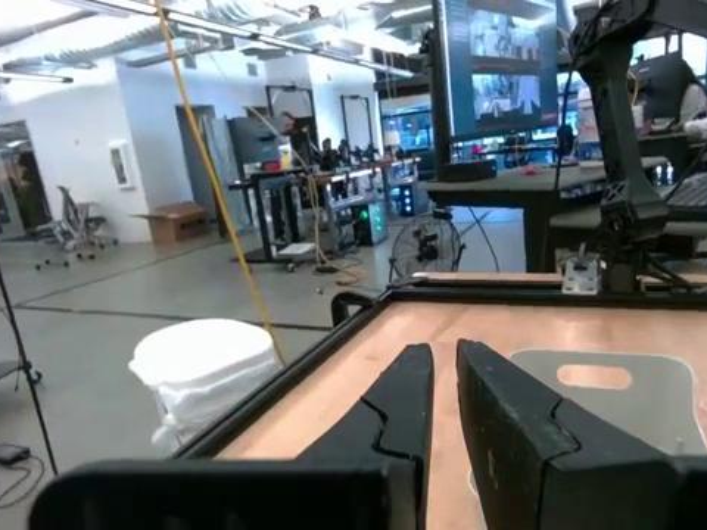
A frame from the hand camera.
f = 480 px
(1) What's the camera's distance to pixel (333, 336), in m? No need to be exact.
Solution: 0.66m
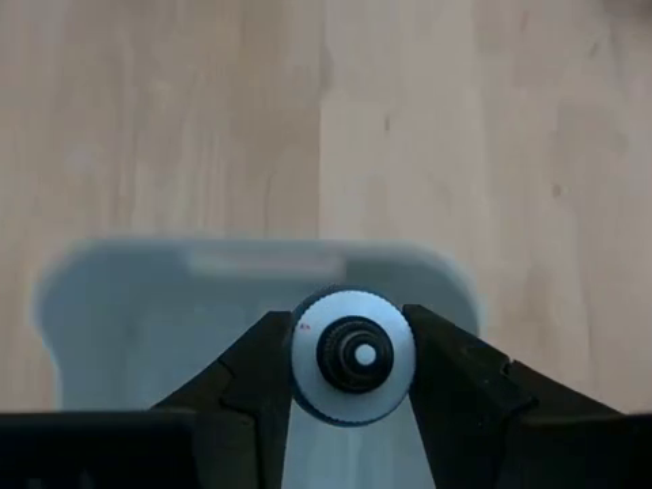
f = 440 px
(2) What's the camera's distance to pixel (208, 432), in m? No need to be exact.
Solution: 0.04m
